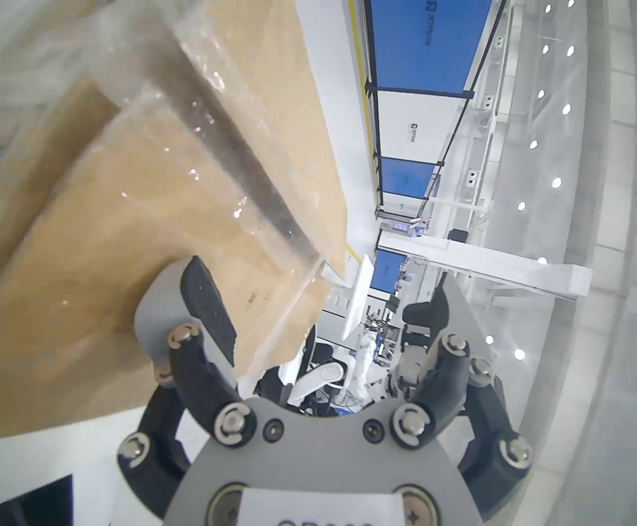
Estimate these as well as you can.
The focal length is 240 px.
the spot at pixel (560, 428) distance from viewpoint (meters): 5.47
the spot at pixel (340, 385) camera distance (meters): 1.90
the spot at pixel (432, 128) depth estimate (meters): 3.01
the spot at pixel (396, 24) distance to camera (meters): 1.90
range the spot at pixel (538, 321) to the spot at pixel (560, 428) (meters): 2.89
